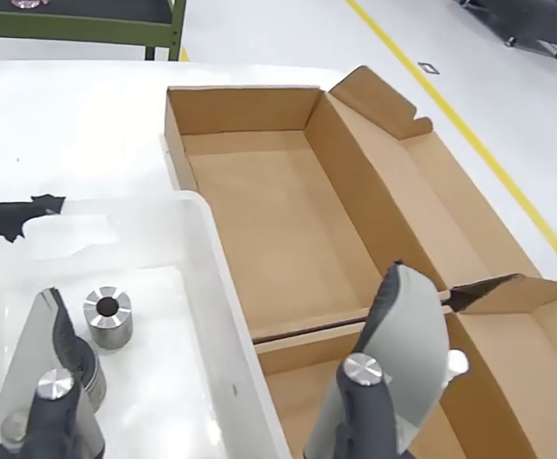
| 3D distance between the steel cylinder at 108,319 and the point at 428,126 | 23 inches |
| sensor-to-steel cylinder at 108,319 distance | 11 inches |
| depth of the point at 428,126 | 26 inches |
